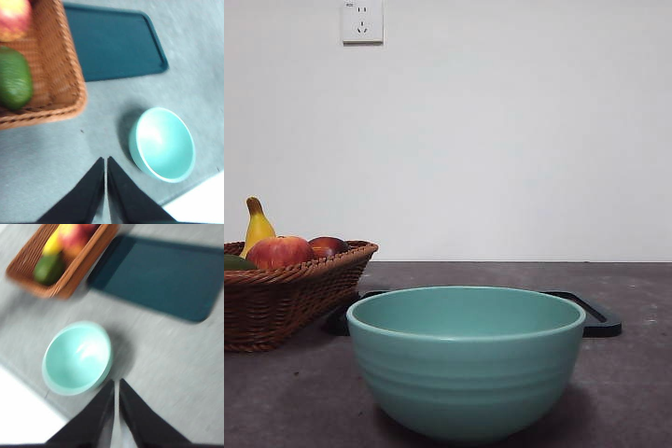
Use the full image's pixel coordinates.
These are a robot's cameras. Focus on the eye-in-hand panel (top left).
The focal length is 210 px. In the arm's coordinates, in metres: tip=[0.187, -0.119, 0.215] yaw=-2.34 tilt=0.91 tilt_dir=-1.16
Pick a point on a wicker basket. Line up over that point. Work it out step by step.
Wicker basket: pixel (63, 70)
Spot straight below the gripper: (42, 195)
Offset right in the image ≈ -0.002 m
Offset up in the image ≈ 0.167 m
Image right, in the arm's axes = (cos(yaw), sin(yaw)) = (cos(-2.34), sin(-2.34)) = (-0.696, -0.718)
Image up, in the arm's axes = (-sin(yaw), cos(yaw)) = (0.718, -0.696)
Move = offset right * image right + offset up * image up = -0.002 * (-0.696, -0.718) + 0.167 * (0.718, -0.696) = (0.121, -0.115) m
Target = tip + move = (0.187, -0.119) + (0.121, -0.115) = (0.308, -0.234) m
Distance to move = sqrt(0.121^2 + (-0.115)^2) = 0.167 m
Lined up before the move (within 0.02 m)? 0.167 >= 0.02, so no
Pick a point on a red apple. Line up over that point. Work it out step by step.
Red apple: pixel (2, 18)
Spot straight below the gripper: (42, 195)
Offset right in the image ≈ -0.090 m
Offset up in the image ≈ 0.199 m
Image right, in the arm's axes = (cos(yaw), sin(yaw)) = (cos(-2.34), sin(-2.34)) = (-0.696, -0.718)
Image up, in the arm's axes = (-sin(yaw), cos(yaw)) = (0.718, -0.696)
Move = offset right * image right + offset up * image up = -0.090 * (-0.696, -0.718) + 0.199 * (0.718, -0.696) = (0.206, -0.074) m
Target = tip + move = (0.187, -0.119) + (0.206, -0.074) = (0.393, -0.193) m
Distance to move = sqrt(0.206^2 + (-0.074)^2) = 0.219 m
Lined up before the move (within 0.02 m)? 0.219 >= 0.02, so no
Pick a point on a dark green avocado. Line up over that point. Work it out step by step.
Dark green avocado: pixel (9, 78)
Spot straight below the gripper: (42, 195)
Offset right in the image ≈ -0.067 m
Offset up in the image ≈ 0.121 m
Image right, in the arm's axes = (cos(yaw), sin(yaw)) = (cos(-2.34), sin(-2.34)) = (-0.696, -0.718)
Image up, in the arm's axes = (-sin(yaw), cos(yaw)) = (0.718, -0.696)
Move = offset right * image right + offset up * image up = -0.067 * (-0.696, -0.718) + 0.121 * (0.718, -0.696) = (0.134, -0.036) m
Target = tip + move = (0.187, -0.119) + (0.134, -0.036) = (0.321, -0.155) m
Distance to move = sqrt(0.134^2 + (-0.036)^2) = 0.139 m
Lined up before the move (within 0.02 m)? 0.139 >= 0.02, so no
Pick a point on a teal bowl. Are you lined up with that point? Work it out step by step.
Teal bowl: pixel (162, 143)
Spot straight below the gripper: (42, 195)
Offset right in the image ≈ 0.215 m
Offset up in the image ≈ 0.100 m
Image right, in the arm's axes = (cos(yaw), sin(yaw)) = (cos(-2.34), sin(-2.34)) = (-0.696, -0.718)
Image up, in the arm's axes = (-sin(yaw), cos(yaw)) = (0.718, -0.696)
Move = offset right * image right + offset up * image up = 0.215 * (-0.696, -0.718) + 0.100 * (0.718, -0.696) = (-0.078, -0.224) m
Target = tip + move = (0.187, -0.119) + (-0.078, -0.224) = (0.109, -0.343) m
Distance to move = sqrt((-0.078)^2 + (-0.224)^2) = 0.237 m
Lined up (within 0.02 m)? 0.237 >= 0.02, so no
